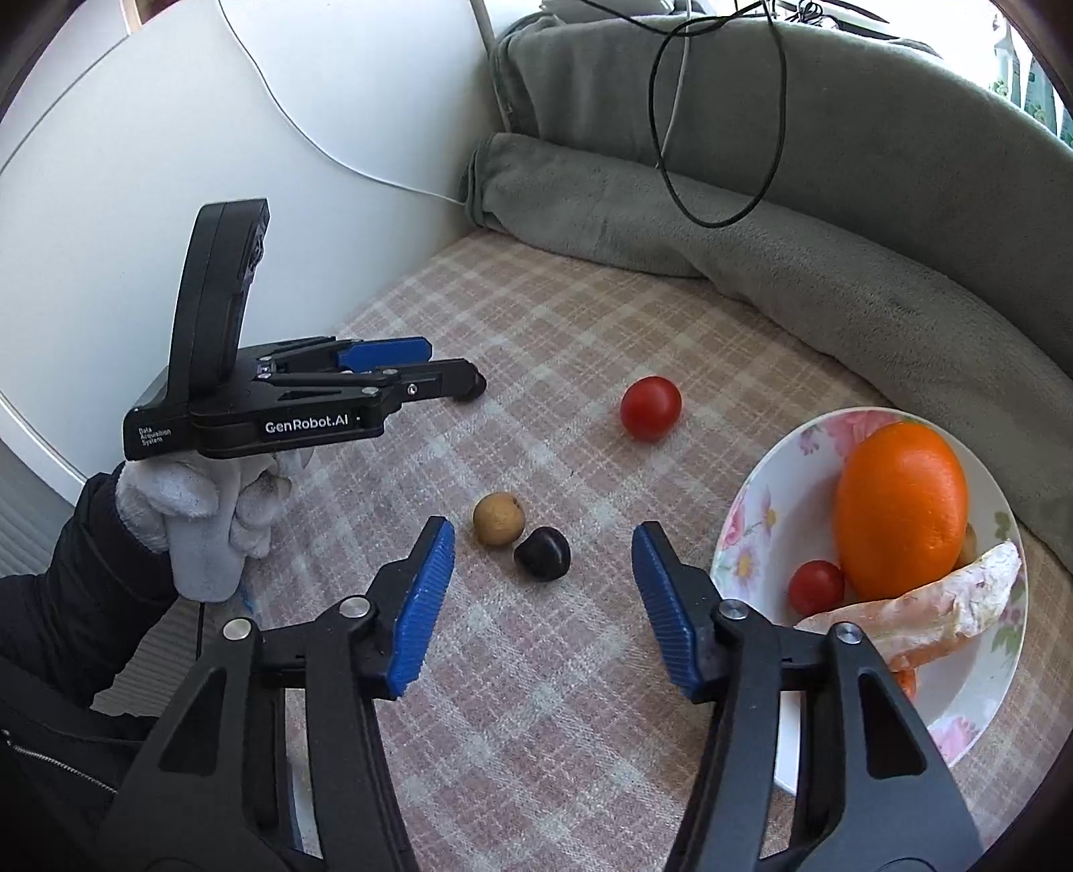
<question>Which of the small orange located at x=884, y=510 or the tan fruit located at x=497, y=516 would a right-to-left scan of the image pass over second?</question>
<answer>the tan fruit</answer>
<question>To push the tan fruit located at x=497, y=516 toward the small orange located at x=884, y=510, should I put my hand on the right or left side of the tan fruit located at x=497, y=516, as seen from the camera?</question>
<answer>left</answer>
